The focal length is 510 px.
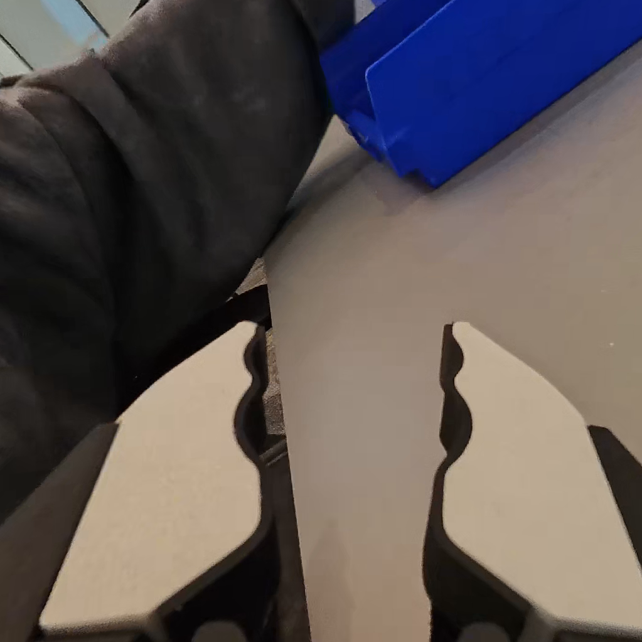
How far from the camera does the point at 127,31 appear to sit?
422 millimetres

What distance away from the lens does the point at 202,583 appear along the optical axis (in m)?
0.063

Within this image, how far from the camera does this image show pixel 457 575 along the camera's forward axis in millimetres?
66

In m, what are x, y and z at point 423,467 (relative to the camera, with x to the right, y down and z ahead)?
(0.047, 0.067, 0.219)

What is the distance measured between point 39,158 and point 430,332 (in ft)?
0.984

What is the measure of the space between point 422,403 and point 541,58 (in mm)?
276

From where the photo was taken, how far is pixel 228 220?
1.592 feet

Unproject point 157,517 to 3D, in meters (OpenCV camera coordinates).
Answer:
(-0.024, 0.029, 0.073)

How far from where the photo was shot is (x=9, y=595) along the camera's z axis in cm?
6.4

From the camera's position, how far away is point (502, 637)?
0.178ft

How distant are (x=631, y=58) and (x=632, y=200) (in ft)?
0.569

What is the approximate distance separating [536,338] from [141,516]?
0.205 m

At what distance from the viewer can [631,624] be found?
5.5cm

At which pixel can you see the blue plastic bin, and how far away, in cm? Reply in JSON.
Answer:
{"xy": [537, 43], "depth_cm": 35.9}

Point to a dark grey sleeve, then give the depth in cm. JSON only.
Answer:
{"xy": [81, 186], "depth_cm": 40.0}

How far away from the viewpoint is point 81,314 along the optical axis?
1.341ft
